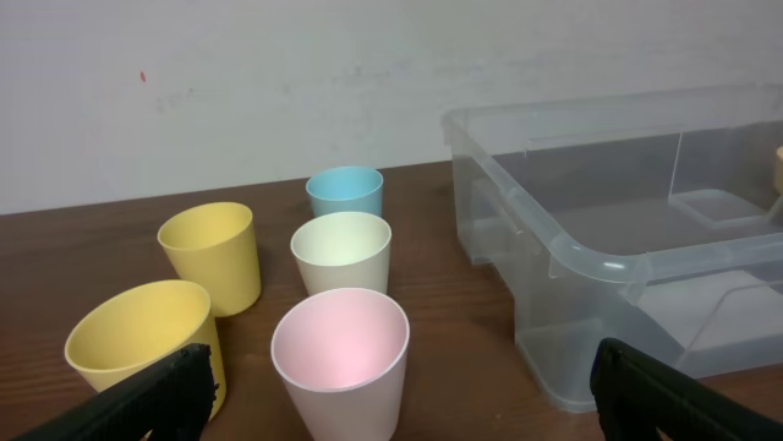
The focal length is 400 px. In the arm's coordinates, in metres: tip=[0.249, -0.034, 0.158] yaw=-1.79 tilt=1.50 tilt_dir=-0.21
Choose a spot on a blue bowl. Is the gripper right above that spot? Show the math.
Blue bowl: at (346, 188)
Going straight down, the gripper lands: below the picture
Error right in the picture ≈ -0.052 m
Error up in the picture ≈ 0.304 m
Picture right, in the arm's axes = (cos(yaw), sin(yaw)) = (cos(-1.79), sin(-1.79)) = (-0.217, -0.976)
Picture up, in the arm's axes = (-sin(yaw), cos(yaw)) = (0.976, -0.217)
Move = error right × picture right + error up × picture up = -0.052 × (-0.217, -0.976) + 0.304 × (0.976, -0.217) = (0.308, -0.015) m
New position = tip + move = (0.249, -0.034) + (0.308, -0.015) = (0.557, -0.049) m
Distance to move = √(0.308² + (-0.015)²) = 0.308 m
Lined up (within 0.02 m)? 0.308 ≥ 0.02, so no
